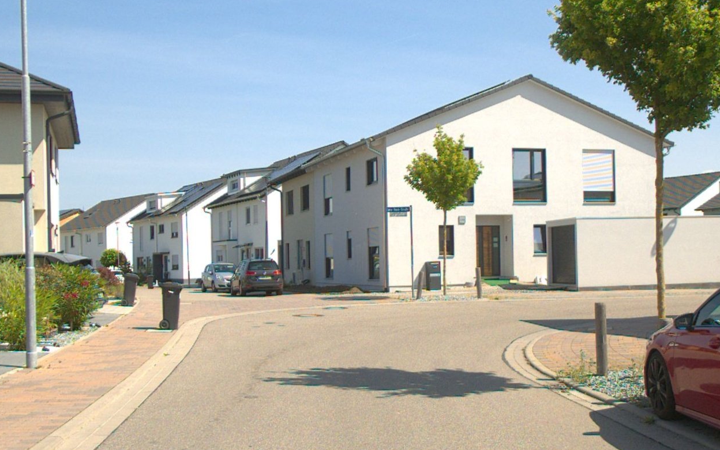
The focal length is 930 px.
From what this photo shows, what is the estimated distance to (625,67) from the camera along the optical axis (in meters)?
11.2

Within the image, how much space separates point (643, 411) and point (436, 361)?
195 inches

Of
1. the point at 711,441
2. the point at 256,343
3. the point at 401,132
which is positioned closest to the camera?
the point at 711,441

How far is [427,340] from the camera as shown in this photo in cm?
1768

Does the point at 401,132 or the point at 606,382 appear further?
the point at 401,132

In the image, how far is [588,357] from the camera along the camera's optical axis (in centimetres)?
1415

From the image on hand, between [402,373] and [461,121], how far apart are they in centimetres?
2702

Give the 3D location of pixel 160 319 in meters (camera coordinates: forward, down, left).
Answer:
(22.35, 2.18, 4.81)

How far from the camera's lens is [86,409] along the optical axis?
923 cm

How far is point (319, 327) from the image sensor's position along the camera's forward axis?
66.8 ft

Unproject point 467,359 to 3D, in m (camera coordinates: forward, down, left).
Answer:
(14.60, 2.01, -1.68)

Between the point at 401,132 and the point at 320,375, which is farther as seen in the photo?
the point at 401,132

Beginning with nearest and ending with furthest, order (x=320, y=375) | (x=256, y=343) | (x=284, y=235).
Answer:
1. (x=320, y=375)
2. (x=256, y=343)
3. (x=284, y=235)

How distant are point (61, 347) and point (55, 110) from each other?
47.2 feet

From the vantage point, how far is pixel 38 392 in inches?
413

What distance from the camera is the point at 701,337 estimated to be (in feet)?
26.6

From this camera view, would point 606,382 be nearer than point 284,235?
Yes

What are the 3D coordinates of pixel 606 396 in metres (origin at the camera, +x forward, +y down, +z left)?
(10.64, 1.86, -2.82)

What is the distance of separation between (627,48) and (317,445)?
602cm

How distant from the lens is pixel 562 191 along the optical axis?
4021cm

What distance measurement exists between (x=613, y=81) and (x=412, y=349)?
626 centimetres

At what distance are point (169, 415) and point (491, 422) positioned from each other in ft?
10.4

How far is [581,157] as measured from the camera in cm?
4050
